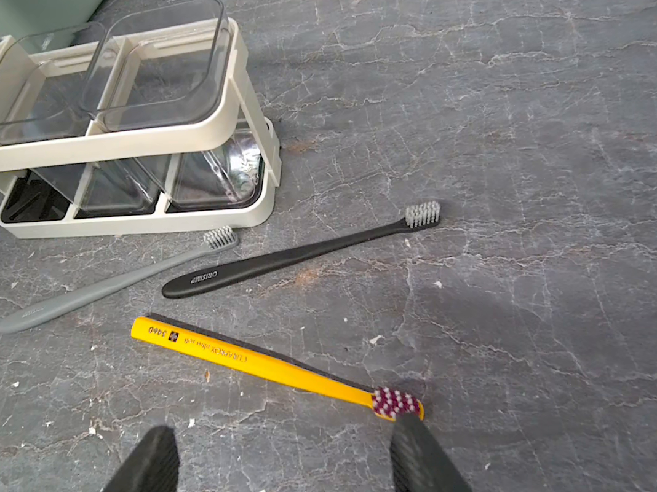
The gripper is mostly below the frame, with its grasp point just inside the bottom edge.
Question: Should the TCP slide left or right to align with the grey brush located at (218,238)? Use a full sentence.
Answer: With respect to the fingers, the grey brush located at (218,238) is located on the left.

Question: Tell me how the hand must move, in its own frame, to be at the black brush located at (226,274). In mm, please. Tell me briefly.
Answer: You'd move 35 millimetres left, 62 millimetres down and 167 millimetres forward.

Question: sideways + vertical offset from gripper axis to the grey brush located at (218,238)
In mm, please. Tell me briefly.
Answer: Go 41 millimetres left and 46 millimetres down.

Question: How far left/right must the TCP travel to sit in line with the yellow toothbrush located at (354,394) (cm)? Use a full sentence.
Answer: Taken left-right from the claw, the yellow toothbrush located at (354,394) is located 4.0 centimetres right.

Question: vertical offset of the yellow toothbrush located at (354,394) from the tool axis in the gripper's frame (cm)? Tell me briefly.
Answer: Go 8.6 centimetres down.

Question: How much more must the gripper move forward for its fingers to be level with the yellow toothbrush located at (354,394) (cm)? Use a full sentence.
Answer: The forward distance from the fingertips along the gripper's pointing direction to the yellow toothbrush located at (354,394) is 9.6 centimetres.

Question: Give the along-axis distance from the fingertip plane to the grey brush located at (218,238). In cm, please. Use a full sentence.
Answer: For the fingertips to be even with the grey brush located at (218,238), the arm must advance 18.3 centimetres.

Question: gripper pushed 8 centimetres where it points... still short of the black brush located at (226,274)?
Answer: yep

